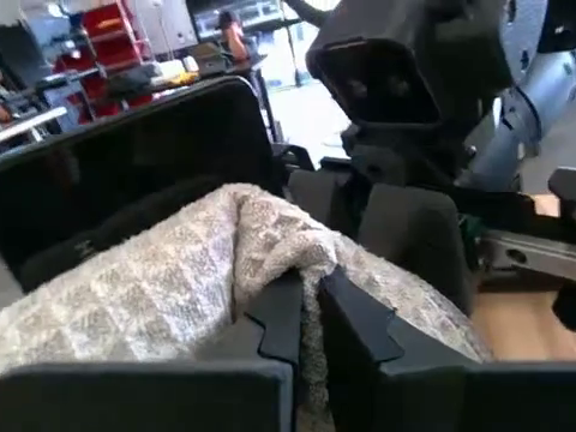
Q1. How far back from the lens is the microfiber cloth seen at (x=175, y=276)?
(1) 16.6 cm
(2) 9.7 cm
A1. (2) 9.7 cm

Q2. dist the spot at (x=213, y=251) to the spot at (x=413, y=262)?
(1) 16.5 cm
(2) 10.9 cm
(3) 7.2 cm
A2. (3) 7.2 cm

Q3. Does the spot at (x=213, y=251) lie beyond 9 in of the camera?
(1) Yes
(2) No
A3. (2) No

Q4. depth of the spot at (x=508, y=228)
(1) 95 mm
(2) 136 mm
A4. (2) 136 mm

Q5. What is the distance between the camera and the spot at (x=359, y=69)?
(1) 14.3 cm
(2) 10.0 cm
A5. (1) 14.3 cm

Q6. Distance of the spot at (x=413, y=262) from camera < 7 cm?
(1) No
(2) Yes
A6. (1) No

